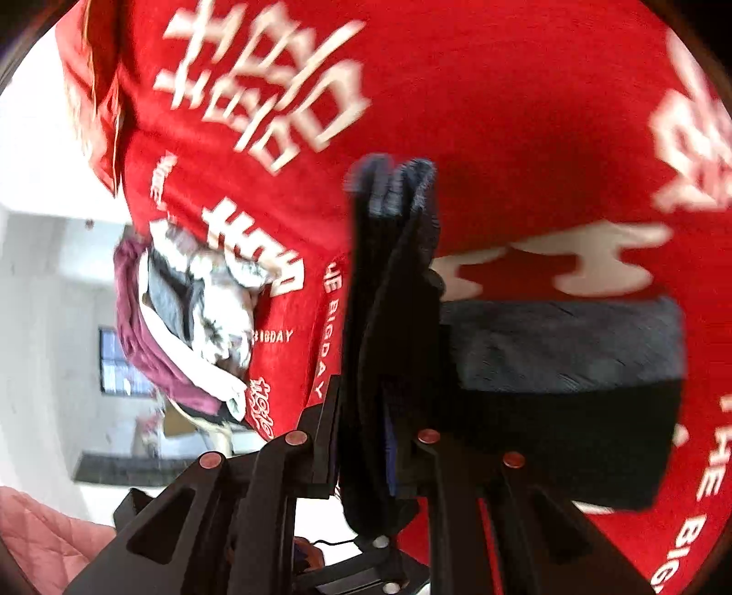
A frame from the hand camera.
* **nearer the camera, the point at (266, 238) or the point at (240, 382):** The point at (266, 238)
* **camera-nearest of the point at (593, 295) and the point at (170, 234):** The point at (593, 295)
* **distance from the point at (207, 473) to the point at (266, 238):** 58 cm
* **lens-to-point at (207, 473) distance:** 6 cm
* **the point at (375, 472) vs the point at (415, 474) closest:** The point at (415, 474)
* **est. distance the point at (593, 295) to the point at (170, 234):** 85 cm
